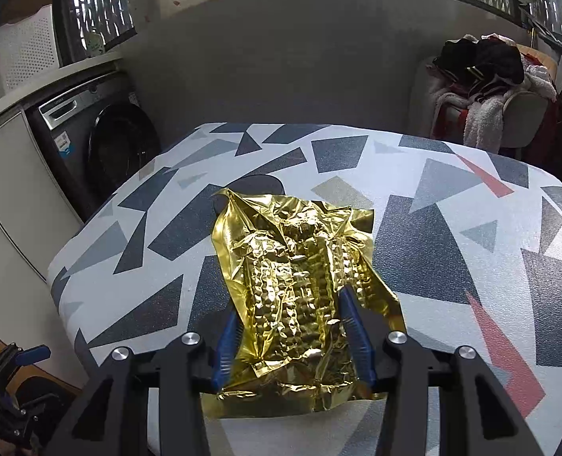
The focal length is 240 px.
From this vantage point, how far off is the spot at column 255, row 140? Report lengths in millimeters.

Roughly 489 millimeters.

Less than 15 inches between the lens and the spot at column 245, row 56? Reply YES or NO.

NO.

